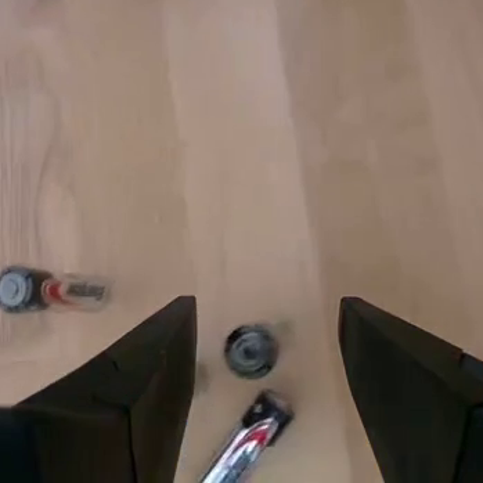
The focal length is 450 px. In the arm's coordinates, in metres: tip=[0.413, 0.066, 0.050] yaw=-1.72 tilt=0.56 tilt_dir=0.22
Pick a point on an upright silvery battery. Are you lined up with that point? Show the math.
Upright silvery battery: at (251, 350)
Going straight down, the gripper lands at: (298, 316)
Gap right in the image: about -0.008 m
Gap up in the image: about -0.009 m
Image right, in the arm's axes = (cos(yaw), sin(yaw)) = (cos(-1.72), sin(-1.72)) = (-0.149, -0.989)
Image up, in the arm's axes = (-sin(yaw), cos(yaw)) = (0.989, -0.149)
Move = gap right * image right + gap up * image up = -0.008 * (-0.149, -0.989) + (-0.009) * (0.989, -0.149) = (-0.008, 0.009) m
Target = tip + move = (0.413, 0.066) + (-0.008, 0.009) = (0.405, 0.075) m
Length of the move = sqrt((-0.008)^2 + 0.009^2) = 0.012 m
Lined up (within 0.02 m)? 0.012 < 0.02, so yes
